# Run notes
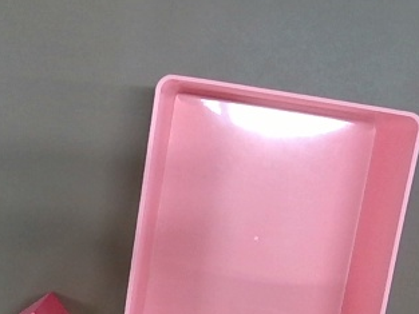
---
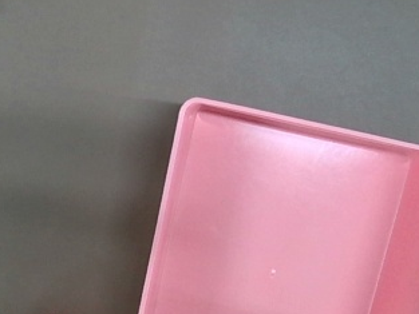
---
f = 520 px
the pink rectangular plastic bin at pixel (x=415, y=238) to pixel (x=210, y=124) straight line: 21.9 centimetres
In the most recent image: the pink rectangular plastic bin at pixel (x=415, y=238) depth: 47.4 centimetres
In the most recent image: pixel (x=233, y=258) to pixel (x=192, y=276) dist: 4.6 centimetres
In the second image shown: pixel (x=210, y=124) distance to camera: 51.0 centimetres
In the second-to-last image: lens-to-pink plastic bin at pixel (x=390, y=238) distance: 47.9 centimetres
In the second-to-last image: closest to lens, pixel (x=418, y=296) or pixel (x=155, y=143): pixel (x=155, y=143)
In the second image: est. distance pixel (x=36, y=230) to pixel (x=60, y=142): 9.5 centimetres
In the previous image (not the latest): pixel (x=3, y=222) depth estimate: 57.2 centimetres
